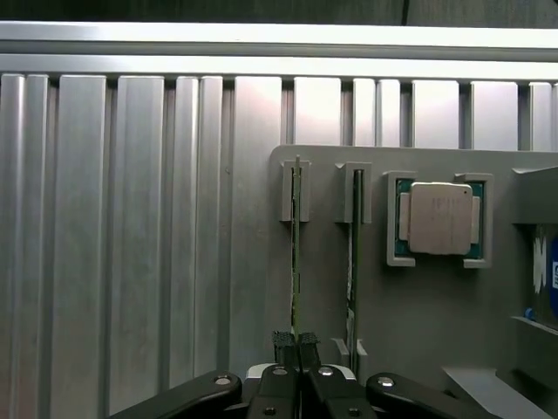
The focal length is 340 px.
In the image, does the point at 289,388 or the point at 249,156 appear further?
the point at 249,156

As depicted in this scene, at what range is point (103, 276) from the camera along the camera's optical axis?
227 mm

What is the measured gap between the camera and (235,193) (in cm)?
22.7

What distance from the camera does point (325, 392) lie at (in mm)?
87

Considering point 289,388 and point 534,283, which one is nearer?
point 289,388

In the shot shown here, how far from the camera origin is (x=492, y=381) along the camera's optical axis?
207 millimetres

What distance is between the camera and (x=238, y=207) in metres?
0.226

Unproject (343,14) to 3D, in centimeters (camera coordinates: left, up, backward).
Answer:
(-20.7, 63.8, -109.1)

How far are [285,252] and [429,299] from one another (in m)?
0.097

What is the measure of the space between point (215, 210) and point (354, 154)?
9.8 centimetres

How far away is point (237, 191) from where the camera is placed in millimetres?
227

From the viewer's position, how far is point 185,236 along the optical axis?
228mm

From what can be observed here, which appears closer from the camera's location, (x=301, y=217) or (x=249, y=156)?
(x=301, y=217)

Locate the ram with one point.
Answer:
[296,245]

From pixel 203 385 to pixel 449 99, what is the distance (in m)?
0.230

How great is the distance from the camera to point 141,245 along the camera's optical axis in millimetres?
228

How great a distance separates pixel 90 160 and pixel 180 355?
0.471 ft

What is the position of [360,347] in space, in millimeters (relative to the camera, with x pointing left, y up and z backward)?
(-50, -82, -208)
